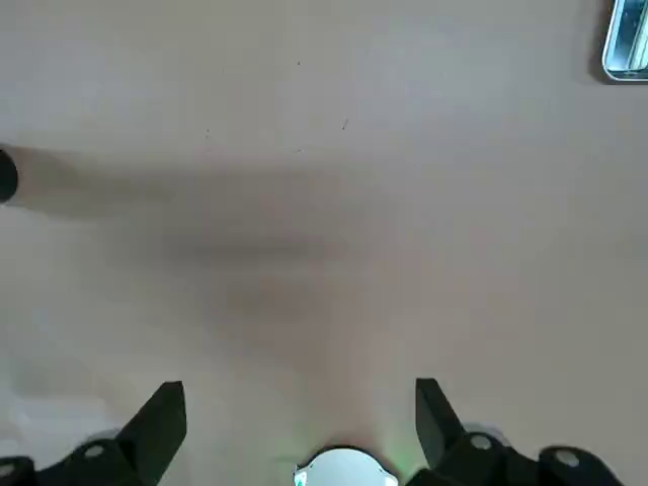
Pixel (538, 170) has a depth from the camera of 529 millimeters.
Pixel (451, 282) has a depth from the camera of 587 millimeters.
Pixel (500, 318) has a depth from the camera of 598 millimeters.
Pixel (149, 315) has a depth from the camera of 645 millimeters.
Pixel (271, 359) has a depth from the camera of 652 millimeters.
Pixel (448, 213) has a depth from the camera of 556 millimeters.
